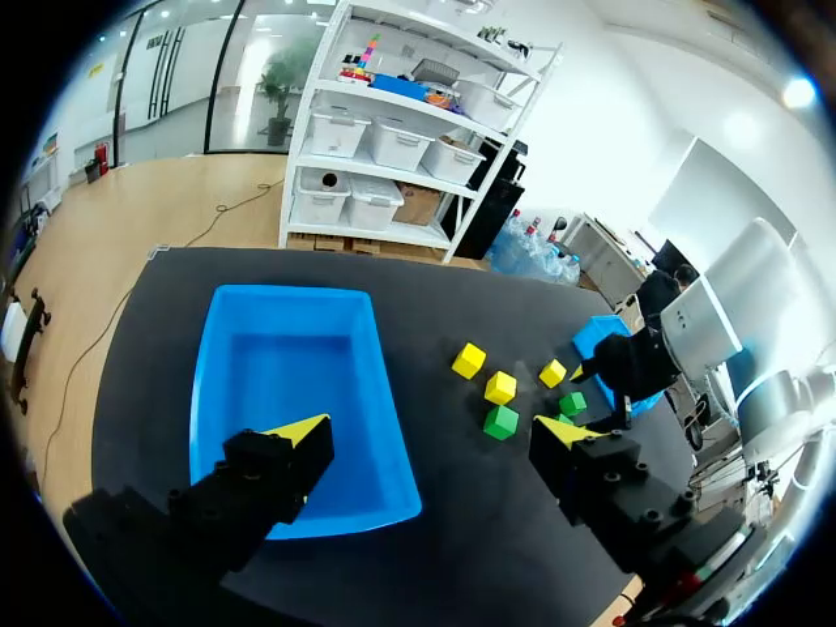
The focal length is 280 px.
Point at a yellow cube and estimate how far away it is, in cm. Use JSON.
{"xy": [500, 391], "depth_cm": 33.6}
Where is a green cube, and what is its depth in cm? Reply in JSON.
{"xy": [500, 425], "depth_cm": 29.9}
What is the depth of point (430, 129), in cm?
153.4
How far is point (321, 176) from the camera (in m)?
1.205
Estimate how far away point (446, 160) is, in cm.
133.4
